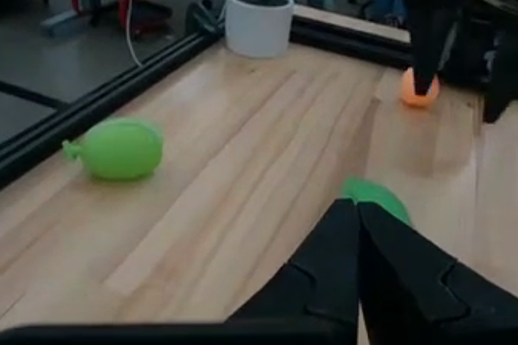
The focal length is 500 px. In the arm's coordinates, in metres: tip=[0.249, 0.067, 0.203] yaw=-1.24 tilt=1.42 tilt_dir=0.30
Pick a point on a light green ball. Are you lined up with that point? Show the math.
Light green ball: at (117, 151)
Spot straight below the gripper: below the image
Gap right in the image: about -0.154 m
Gap up in the image: about 0.283 m
Image right, in the arm's axes = (cos(yaw), sin(yaw)) = (cos(-1.24), sin(-1.24)) = (0.325, -0.946)
Image up, in the arm's axes = (-sin(yaw), cos(yaw)) = (0.946, 0.325)
Move = gap right * image right + gap up * image up = -0.154 * (0.325, -0.946) + 0.283 * (0.946, 0.325) = (0.218, 0.238) m
New position = tip + move = (0.249, 0.067) + (0.218, 0.238) = (0.467, 0.305) m
Length of the move = sqrt(0.218^2 + 0.238^2) = 0.323 m
Lined up (within 0.02 m)? 0.323 >= 0.02, so no
